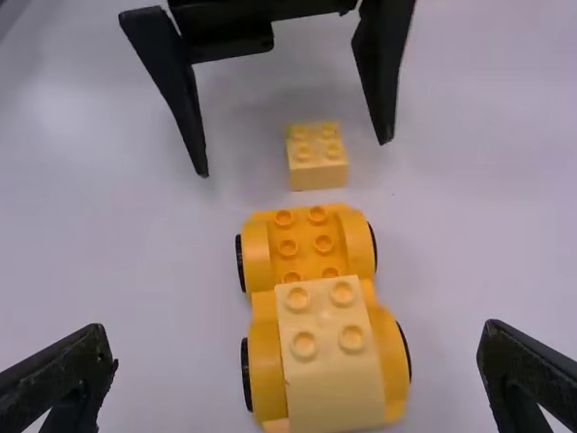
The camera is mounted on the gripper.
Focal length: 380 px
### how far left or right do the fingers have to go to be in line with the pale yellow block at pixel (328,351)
1.1 cm to the right

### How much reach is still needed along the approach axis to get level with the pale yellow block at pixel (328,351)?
2.0 cm

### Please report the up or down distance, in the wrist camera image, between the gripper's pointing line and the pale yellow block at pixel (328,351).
2.4 cm down

